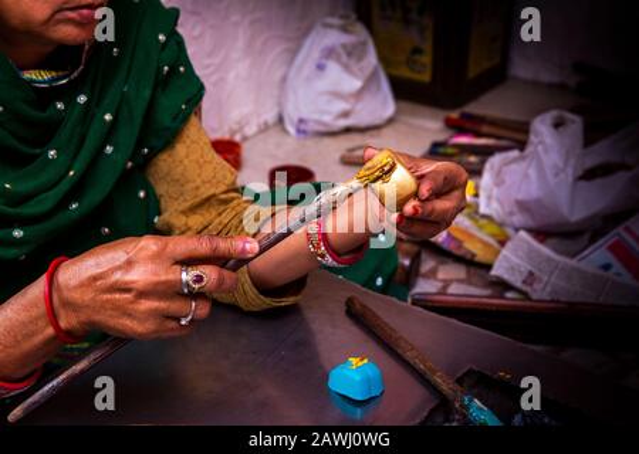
(1) width of the plastic bag seen at 335,81?
Options: 0.108 m | 0.223 m
Solution: 0.223 m
(2) Find the depth of the bangle seen at 48,302.
Options: 1.737 m | 0.891 m
Solution: 0.891 m
(3) What's the real length of the bangle seen at 48,302, longest dimension?
Options: 0.046 m | 0.033 m | 0.065 m | 0.024 m
Solution: 0.065 m
(4) So which is further, the wooden stick seen at 115,345 or the plastic bag seen at 335,81?
Options: the plastic bag | the wooden stick
Solution: the plastic bag
(5) depth from camera for the wooden rod on table seen at 406,351
Options: 0.512 m | 0.279 m | 0.938 m | 0.153 m
Solution: 0.938 m
